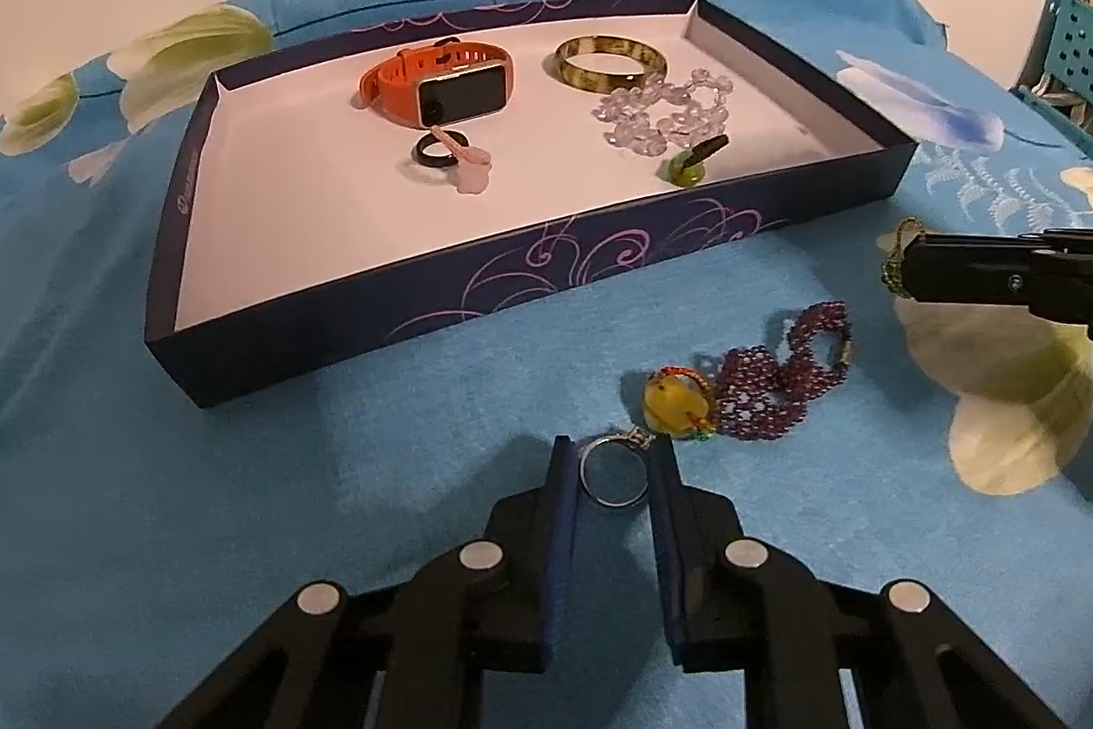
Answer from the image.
would the yellow charm at (675, 405) be more than 4 cm across
Return a boolean.
Answer: false
Depth to the blue cloth at (169, 496), please. [centimeters] Reply in plain English.
Answer: Somewhere near 10.5 cm.
Report the point-to-point distance between the orange watch at (439, 86) and the yellow charm at (675, 405). [centimeters] Reply in plain English.
Answer: About 16.5 cm.
Estimate how far from the lens the yellow charm at (675, 405) is. [centimeters] Reply in plain English.
Answer: Around 13.8 cm.
Okay, the box at (195, 208) versus the orange watch at (439, 86): which one's closer to the camera? Reply in plain English.
Answer: The box, it seems.
